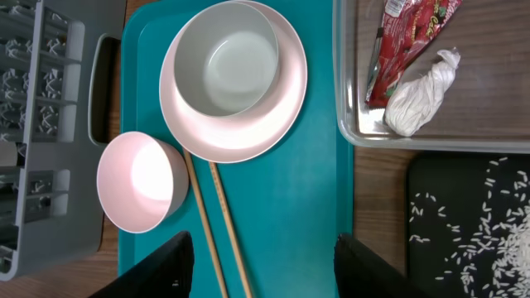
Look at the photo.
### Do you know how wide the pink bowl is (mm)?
118

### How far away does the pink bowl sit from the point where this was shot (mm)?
363

